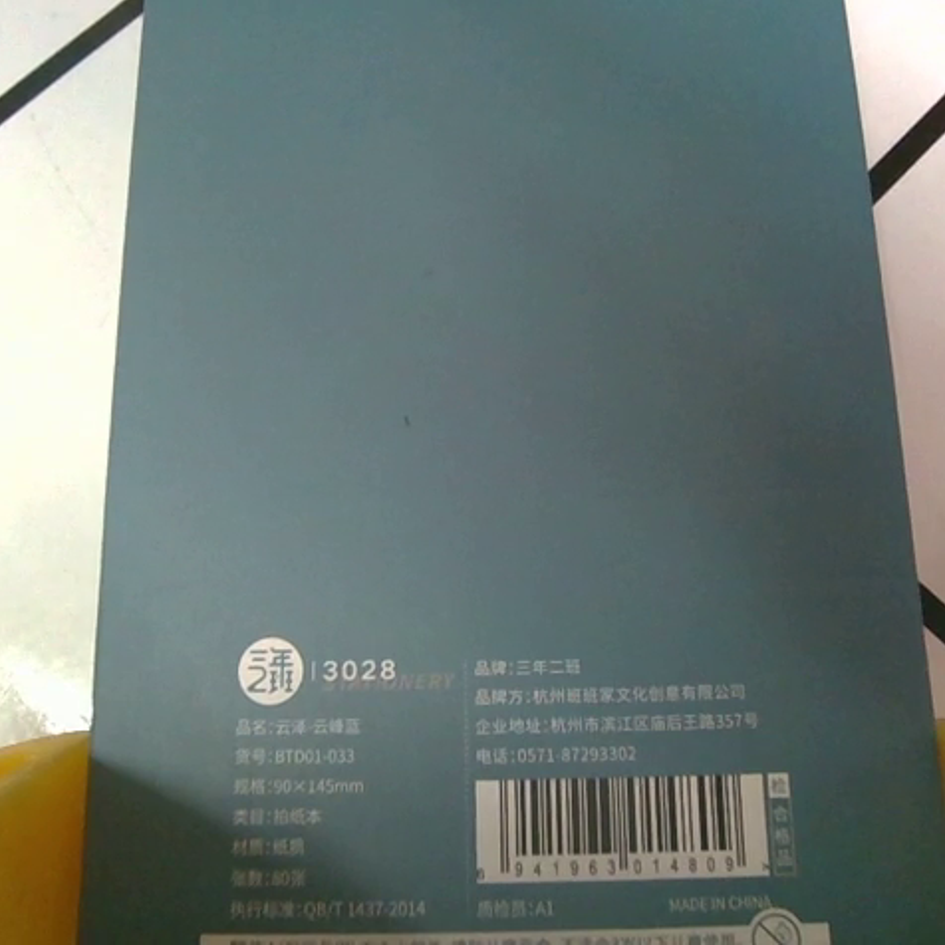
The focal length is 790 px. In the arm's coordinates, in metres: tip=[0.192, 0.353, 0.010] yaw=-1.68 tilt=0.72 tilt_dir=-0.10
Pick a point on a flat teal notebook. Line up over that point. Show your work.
Flat teal notebook: pixel (493, 390)
Going straight down, the gripper lands at: (509, 766)
Error right in the picture ≈ -0.001 m
Error up in the picture ≈ 0.044 m
Picture right, in the arm's axes = (cos(yaw), sin(yaw)) = (cos(-1.68), sin(-1.68)) = (-0.109, -0.994)
Picture up, in the arm's axes = (-sin(yaw), cos(yaw)) = (0.994, -0.109)
Move = error right × picture right + error up × picture up = -0.001 × (-0.109, -0.994) + 0.044 × (0.994, -0.109) = (0.044, -0.004) m
Target = tip + move = (0.192, 0.353) + (0.044, -0.004) = (0.236, 0.349) m
Length of the move = √(0.044² + (-0.004)²) = 0.044 m
Lined up to begin with (within 0.02 m)? 0.044 ≥ 0.02, so no
